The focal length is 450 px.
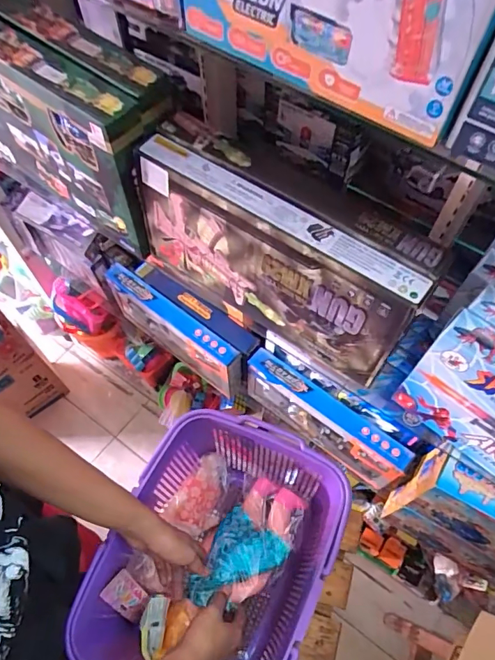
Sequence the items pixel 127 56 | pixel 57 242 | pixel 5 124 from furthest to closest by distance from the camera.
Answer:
1. pixel 57 242
2. pixel 5 124
3. pixel 127 56

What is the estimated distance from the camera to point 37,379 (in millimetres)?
1413

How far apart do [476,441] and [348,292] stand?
27.8cm

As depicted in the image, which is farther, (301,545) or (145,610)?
(301,545)

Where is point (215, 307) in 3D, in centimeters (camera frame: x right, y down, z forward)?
(-6.8, -3.9, 95.9)

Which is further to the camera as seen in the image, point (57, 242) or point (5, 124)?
point (57, 242)

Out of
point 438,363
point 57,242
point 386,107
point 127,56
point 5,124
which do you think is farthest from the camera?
point 57,242

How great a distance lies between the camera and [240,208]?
619 millimetres

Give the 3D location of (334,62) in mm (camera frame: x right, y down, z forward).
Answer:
(65, -195, 382)

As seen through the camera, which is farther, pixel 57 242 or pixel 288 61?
pixel 57 242

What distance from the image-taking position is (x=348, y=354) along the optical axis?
65.8cm

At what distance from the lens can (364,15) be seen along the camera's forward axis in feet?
1.14

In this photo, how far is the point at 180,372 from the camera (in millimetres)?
1338

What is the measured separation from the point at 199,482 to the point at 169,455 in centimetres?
10.4

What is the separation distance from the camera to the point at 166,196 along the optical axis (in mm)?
681

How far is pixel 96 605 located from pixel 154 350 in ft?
3.03

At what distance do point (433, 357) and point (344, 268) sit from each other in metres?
0.15

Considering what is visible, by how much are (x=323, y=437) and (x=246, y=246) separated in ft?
1.49

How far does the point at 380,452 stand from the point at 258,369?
0.28 metres

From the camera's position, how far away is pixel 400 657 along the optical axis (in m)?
1.15

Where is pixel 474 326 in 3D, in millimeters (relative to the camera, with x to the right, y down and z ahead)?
(262, 1, 538)

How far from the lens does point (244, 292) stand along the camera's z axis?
2.357 feet

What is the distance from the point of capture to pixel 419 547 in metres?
1.13
